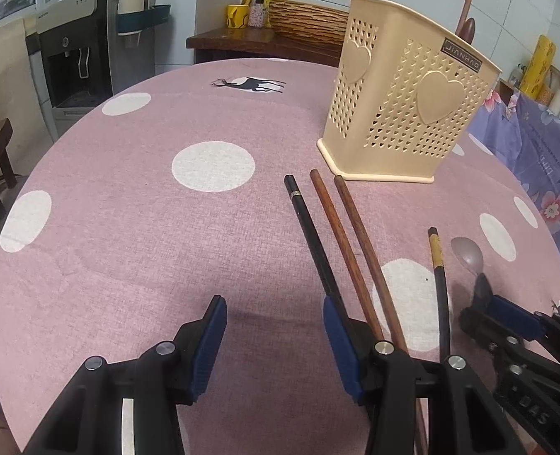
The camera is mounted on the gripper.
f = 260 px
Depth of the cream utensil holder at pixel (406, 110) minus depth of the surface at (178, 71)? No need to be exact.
about -185 millimeters

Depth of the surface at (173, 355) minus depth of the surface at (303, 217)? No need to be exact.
about -109 millimeters

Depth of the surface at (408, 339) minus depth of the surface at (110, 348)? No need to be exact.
about 31 millimeters

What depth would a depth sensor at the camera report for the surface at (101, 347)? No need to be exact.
about 102 millimeters

